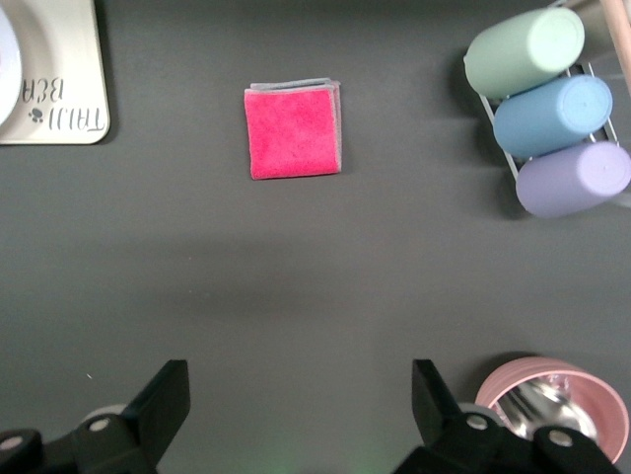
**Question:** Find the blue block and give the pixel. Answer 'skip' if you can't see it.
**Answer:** skip

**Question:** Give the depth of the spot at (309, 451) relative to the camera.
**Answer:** Around 64.2 centimetres.

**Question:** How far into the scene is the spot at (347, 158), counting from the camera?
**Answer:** Around 52.0 centimetres.

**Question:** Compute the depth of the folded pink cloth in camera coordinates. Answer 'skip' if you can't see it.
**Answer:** Around 49.6 centimetres.

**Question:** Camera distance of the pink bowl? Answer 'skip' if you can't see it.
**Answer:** Around 51.7 centimetres.

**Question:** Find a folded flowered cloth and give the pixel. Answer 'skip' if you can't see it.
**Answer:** skip

